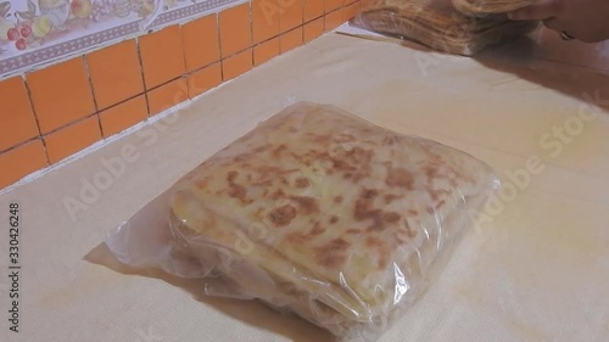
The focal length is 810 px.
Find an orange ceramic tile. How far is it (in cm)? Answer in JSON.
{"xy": [61, 94], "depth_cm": 95.9}
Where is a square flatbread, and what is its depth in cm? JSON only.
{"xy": [329, 214], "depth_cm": 79.2}
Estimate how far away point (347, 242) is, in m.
0.763
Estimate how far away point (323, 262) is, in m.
0.751
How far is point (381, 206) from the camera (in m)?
0.796
